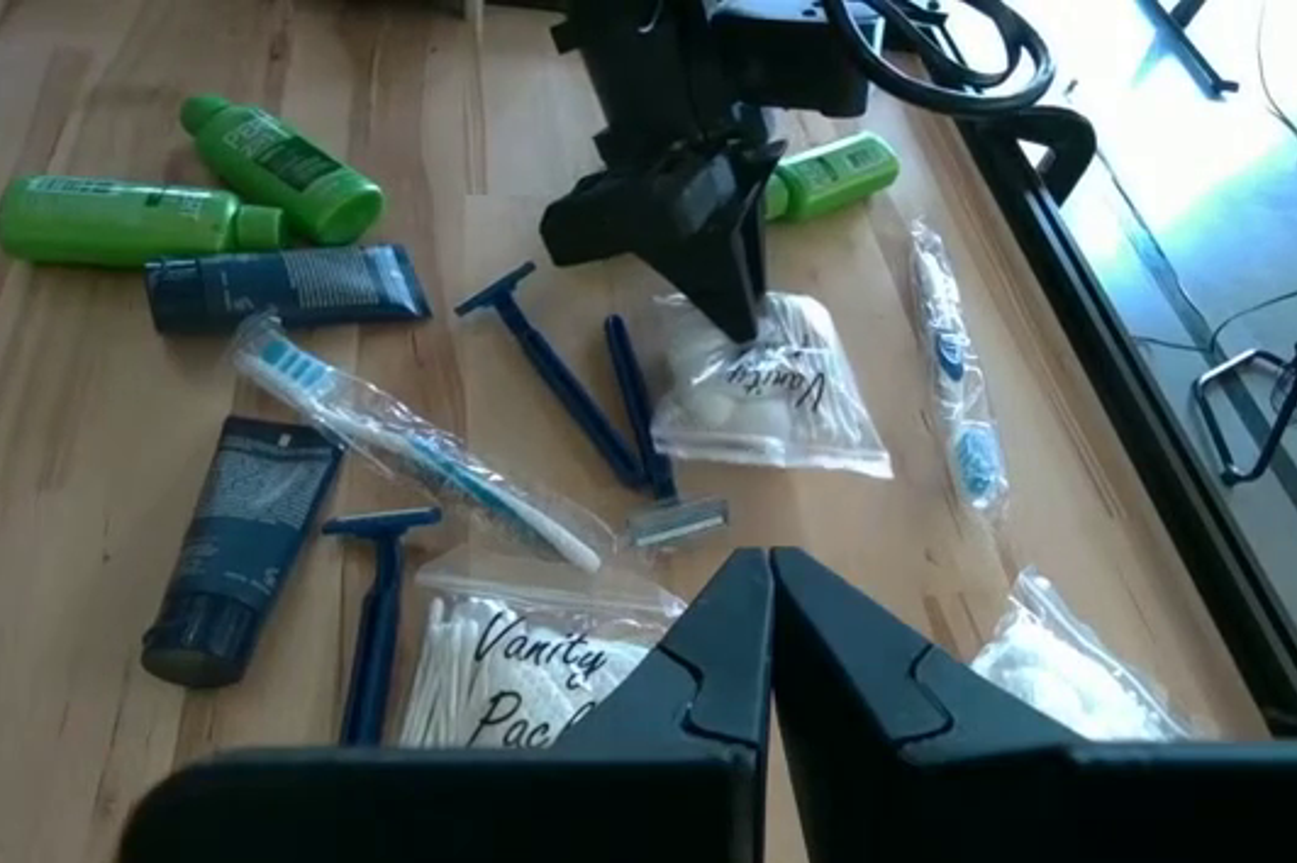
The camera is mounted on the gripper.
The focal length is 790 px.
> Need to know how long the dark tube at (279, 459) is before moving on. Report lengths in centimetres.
10.0
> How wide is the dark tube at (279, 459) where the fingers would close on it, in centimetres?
3.4
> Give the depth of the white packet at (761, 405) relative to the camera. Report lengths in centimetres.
33.3
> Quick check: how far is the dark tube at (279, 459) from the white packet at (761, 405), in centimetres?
18.8
